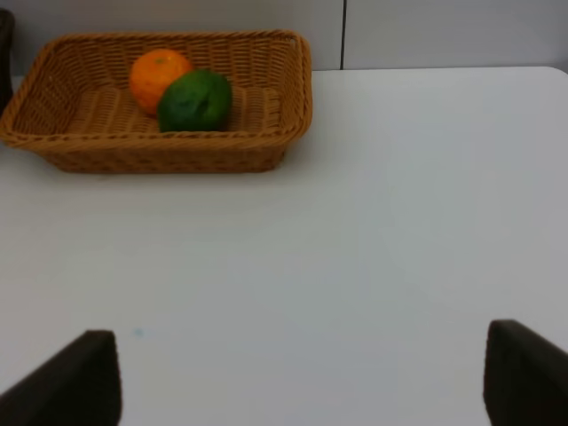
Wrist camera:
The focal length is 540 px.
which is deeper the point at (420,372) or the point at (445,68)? point at (445,68)
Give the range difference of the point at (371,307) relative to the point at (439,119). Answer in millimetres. -165
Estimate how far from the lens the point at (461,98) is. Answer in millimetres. 628
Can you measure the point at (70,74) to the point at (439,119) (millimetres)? 426
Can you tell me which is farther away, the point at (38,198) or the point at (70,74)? point at (70,74)
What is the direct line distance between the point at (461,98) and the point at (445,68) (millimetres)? 65
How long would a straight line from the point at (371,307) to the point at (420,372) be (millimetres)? 63
